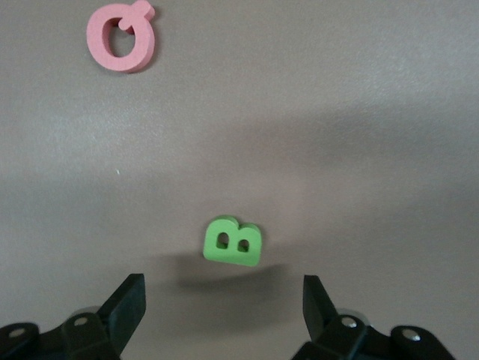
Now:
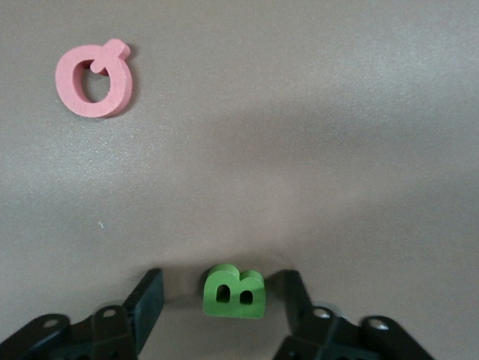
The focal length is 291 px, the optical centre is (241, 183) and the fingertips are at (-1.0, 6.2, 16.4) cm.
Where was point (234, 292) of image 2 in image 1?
[233, 240]
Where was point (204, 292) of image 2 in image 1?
[206, 238]
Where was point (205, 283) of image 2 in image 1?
[207, 229]
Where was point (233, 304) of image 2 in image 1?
[231, 250]
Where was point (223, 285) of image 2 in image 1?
[223, 232]
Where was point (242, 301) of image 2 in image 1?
[239, 249]
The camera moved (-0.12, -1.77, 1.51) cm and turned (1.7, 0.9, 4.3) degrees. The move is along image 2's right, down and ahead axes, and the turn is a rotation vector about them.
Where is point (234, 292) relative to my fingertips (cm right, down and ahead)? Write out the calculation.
In image 1: (233, 240)
Lens distortion: small
With the camera's turn undone = (233, 240) rotated by (-1.7, -0.9, -4.3) degrees = (233, 250)
Disparity in y = 250 − 292 = -42 px
Pixels from centre = 250 − 183 = 67 px
Depth = (focal length × move down − pixels from centre × move ahead) ÷ disparity = (291 × (-1.77) − 67 × 1.51) ÷ (-42) = (-515.07 − 101.17) ÷ (-42) = -616.24 ÷ (-42) = 14.7 cm
Right of the camera = (x − centre x) × depth ÷ focal length = (234 − 241) × 14.7 ÷ 291 = -0.4 cm
Down from the camera = (y − centre y) × depth ÷ focal length = (292 − 183) × 14.7 ÷ 291 = 5.5 cm
From the fingertips = (right, down, depth) − fingertips = (-0.4, 5.5, 14.7) − (-1.0, 6.2, 16.4) = (0.6, -0.7, -1.7) cm
Would the fingertips close on that exact spot? yes
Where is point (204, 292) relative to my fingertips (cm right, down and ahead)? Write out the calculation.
In image 1: (206, 238)
Lens distortion: small
With the camera's turn undone = (206, 238) rotated by (-1.7, -0.9, -4.3) degrees = (206, 250)
Disparity in y = 250 − 292 = -42 px
Pixels from centre = 250 − 183 = 67 px
Depth = (focal length × move down − pixels from centre × move ahead) ÷ disparity = (291 × (-1.77) − 67 × 1.51) ÷ (-42) = (-515.07 − 101.17) ÷ (-42) = -616.24 ÷ (-42) = 14.7 cm
Right of the camera = (x − centre x) × depth ÷ focal length = (204 − 241) × 14.7 ÷ 291 = -1.9 cm
Down from the camera = (y − centre y) × depth ÷ focal length = (292 − 183) × 14.7 ÷ 291 = 5.5 cm
From the fingertips = (right, down, depth) − fingertips = (-1.9, 5.5, 14.7) − (-1.0, 6.2, 16.4) = (-0.9, -0.7, -1.7) cm
Would the fingertips close on that exact spot? yes
